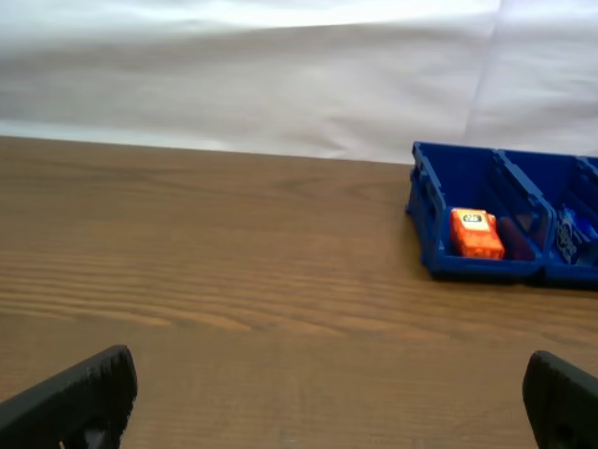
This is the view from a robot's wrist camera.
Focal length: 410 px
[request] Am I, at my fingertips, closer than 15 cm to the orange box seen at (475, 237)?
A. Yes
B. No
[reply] B
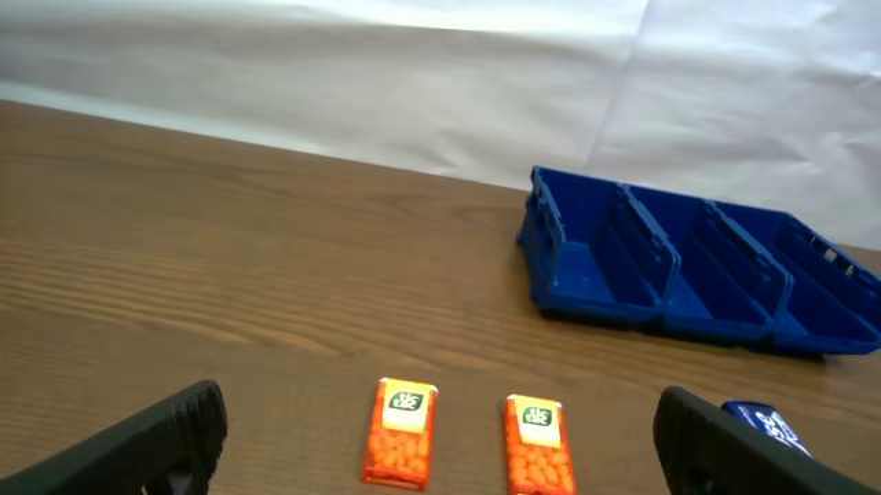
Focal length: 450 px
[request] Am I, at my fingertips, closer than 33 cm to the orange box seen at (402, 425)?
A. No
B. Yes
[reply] B
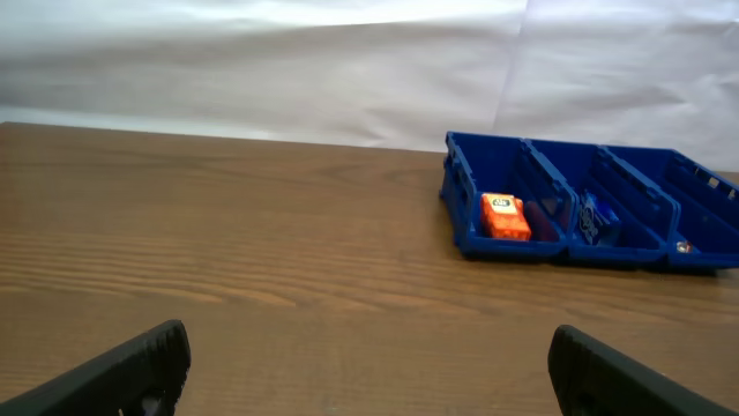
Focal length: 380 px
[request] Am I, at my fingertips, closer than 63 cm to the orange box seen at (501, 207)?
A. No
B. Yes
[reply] B
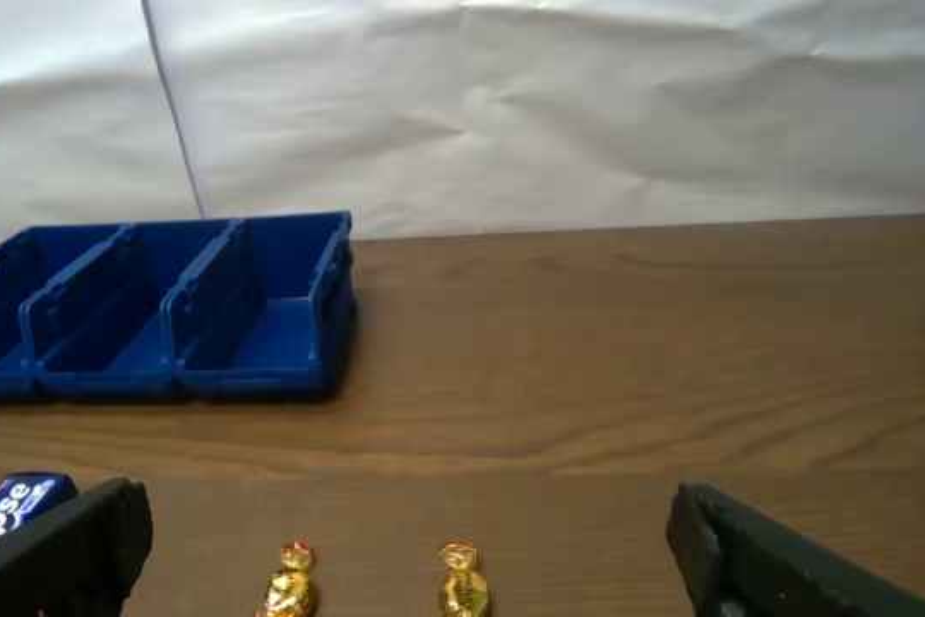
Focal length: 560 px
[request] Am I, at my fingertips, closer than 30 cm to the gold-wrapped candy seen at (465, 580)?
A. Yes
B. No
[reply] A
